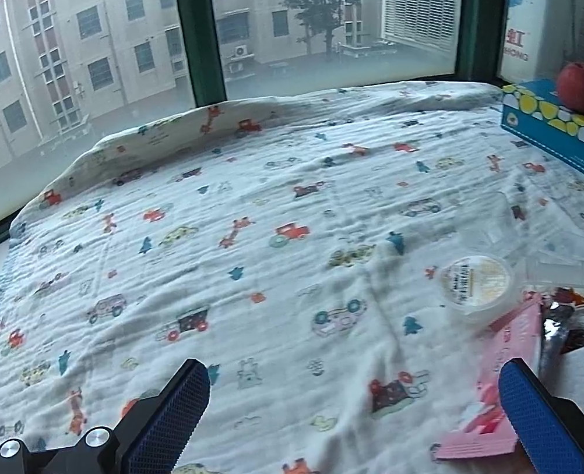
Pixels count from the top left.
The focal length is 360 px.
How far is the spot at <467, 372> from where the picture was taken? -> 24 centimeters
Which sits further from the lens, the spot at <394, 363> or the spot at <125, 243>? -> The spot at <125, 243>
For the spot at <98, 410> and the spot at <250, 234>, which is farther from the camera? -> The spot at <250, 234>
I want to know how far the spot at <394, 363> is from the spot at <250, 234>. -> 22 centimeters
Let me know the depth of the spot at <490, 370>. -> 22 centimeters
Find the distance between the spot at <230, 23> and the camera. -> 54 centimeters
